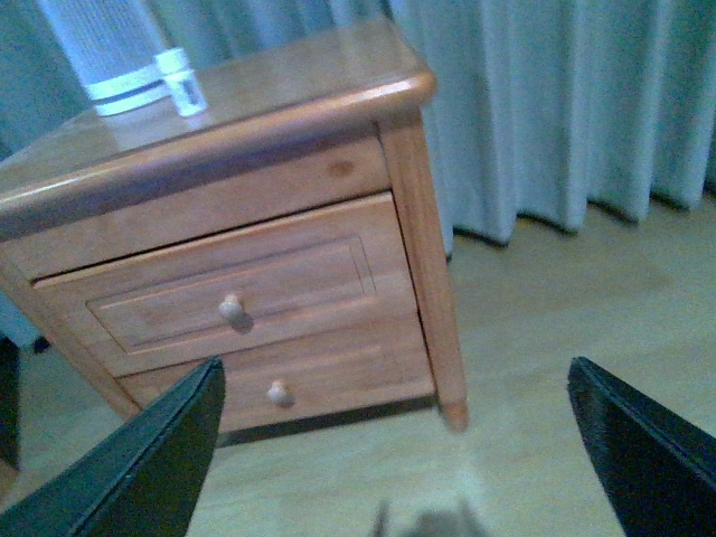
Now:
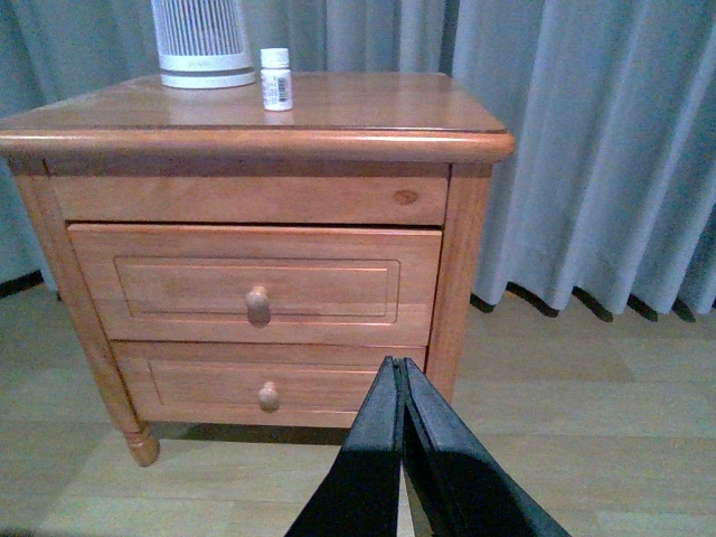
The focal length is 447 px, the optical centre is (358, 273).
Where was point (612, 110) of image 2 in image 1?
out of view
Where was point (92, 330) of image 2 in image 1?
[95, 373]
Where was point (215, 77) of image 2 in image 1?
[142, 94]
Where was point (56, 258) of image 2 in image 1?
[36, 317]
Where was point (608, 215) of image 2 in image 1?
[606, 114]
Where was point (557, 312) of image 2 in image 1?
[576, 230]
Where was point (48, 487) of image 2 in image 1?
hidden
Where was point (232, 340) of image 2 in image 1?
[225, 351]
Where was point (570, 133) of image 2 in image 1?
[540, 37]
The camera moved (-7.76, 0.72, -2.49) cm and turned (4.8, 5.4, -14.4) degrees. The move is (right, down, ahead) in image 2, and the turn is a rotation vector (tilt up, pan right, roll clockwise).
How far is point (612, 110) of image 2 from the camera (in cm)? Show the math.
Same point in image 1: out of view, so can't triangulate
Depth by eye ≈ 76.2 cm
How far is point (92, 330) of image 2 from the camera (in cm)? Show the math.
Same point in image 1: (95, 373)
Lens distortion: small
Without the rotation = (95, 373) rotated by (-4.8, -5.4, 14.4) degrees = (6, 340)
Shift in x = 6 - 92 = -86 px
Pixels from centre = 6 - 358 = -352 px
Depth = (focal length * move right - pixels from centre * move ahead) / shift = (447 * (-7.76) - (-352) * (-2.49)) / (-86) = (-3468.72 - 876.48) / (-86) = -4345.2 / (-86) = 50.5 cm
